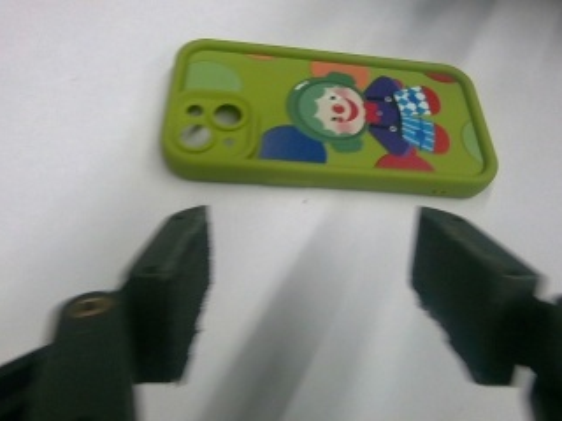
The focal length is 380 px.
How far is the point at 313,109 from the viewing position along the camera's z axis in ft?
0.58

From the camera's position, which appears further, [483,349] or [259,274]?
[259,274]

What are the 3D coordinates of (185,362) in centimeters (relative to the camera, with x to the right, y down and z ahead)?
(-1.9, 3.0, 7.6)

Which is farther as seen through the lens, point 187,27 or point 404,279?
point 187,27

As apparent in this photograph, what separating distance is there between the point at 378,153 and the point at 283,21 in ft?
0.35

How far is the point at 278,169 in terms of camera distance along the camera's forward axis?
16.0cm

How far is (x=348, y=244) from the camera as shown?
16.1 cm

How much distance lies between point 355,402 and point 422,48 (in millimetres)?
196

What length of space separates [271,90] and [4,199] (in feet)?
0.40

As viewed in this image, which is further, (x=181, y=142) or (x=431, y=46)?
(x=431, y=46)

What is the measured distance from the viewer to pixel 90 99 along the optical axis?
17.9cm

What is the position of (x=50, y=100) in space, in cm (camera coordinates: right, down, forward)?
(-10.7, -5.1, 17.5)

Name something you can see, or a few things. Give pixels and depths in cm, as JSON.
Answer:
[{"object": "case", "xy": [329, 114], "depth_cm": 17.8}]

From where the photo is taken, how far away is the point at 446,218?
94 mm

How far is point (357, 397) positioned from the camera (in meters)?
0.13

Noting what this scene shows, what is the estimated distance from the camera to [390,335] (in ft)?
0.48

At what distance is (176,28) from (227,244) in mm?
130

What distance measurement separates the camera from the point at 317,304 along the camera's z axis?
147 mm
